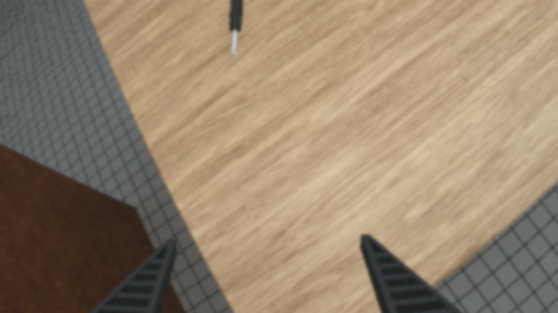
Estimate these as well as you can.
From the tips of the fingers, how far is it to the screwdriver at (235, 19)?
A: 24.1 inches
B: 14.2 inches
C: 40.8 inches
B
From the tips of the fingers, how far is it to point (367, 14)?
A: 13.5 inches
B: 21.0 inches
A
From the tips of the fingers, how far is it to point (255, 161)?
A: 4.6 inches
B: 10.0 inches
C: 21.8 inches
B
From the tips of the fingers, how far is it to point (305, 69)?
A: 11.8 inches
B: 22.5 inches
A
